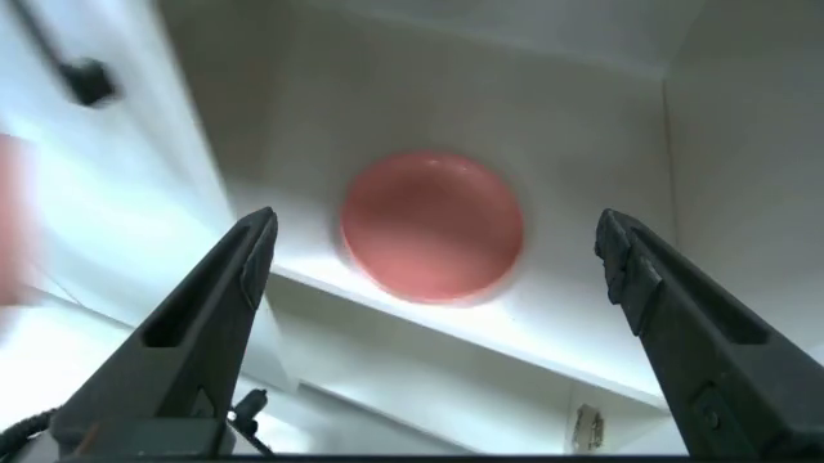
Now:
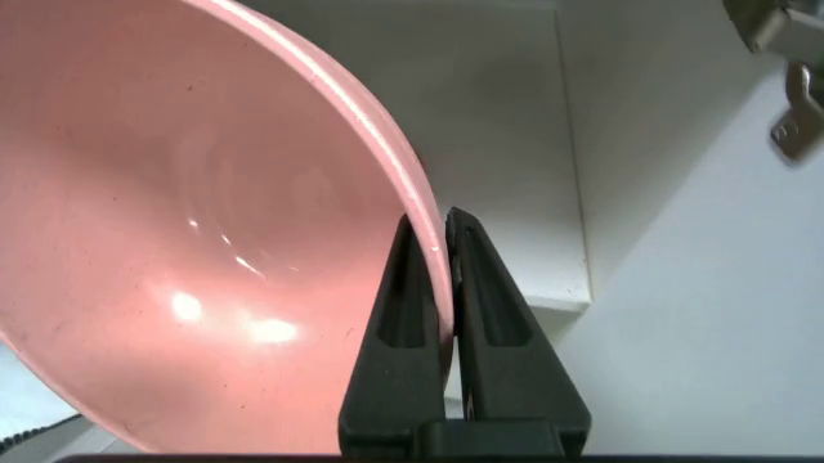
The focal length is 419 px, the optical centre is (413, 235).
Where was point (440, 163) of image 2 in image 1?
[543, 221]
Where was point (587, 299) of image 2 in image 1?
hidden
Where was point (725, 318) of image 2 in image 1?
out of view
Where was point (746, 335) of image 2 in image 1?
out of view
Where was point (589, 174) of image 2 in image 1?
[709, 265]
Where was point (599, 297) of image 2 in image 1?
hidden
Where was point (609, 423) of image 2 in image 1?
out of view
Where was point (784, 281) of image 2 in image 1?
out of view
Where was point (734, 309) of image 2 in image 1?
out of view
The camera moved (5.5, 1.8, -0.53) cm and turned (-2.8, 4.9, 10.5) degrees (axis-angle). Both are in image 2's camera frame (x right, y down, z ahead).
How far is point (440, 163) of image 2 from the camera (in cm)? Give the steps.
Same point in image 1: (543, 221)
Lens distortion: small
Without the rotation = (543, 221) rotated by (2.8, -4.9, -10.5) degrees = (499, 181)
Shift in x = 499 − 440 = 59 px
Pixels from centre = 499 − 413 = 86 px
Depth = (focal length × move right − pixels from centre × move ahead) / shift = (419 × 5.5 − 86 × (-0.53)) / 59 = (2304.5 − (-45.58)) / 59 = 2350.08 / 59 = 39.8 cm
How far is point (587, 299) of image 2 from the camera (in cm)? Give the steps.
Same point in image 1: hidden, so can't triangulate
Estimated depth ≈ 31.8 cm
